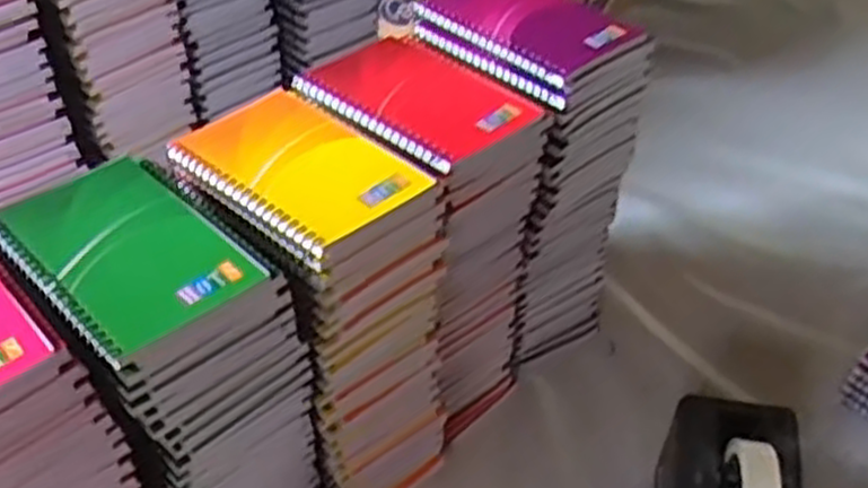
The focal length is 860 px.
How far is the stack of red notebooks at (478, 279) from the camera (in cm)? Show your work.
Endpoints: (350, 51), (500, 400)
Real size ≈ 26.4 cm
Apparent size = √((500 - 350)² + (400 - 51)²) = 380 px
Depth = focal length × real size / apparent size = 860 × 26.4 / 380 = 59.7 cm
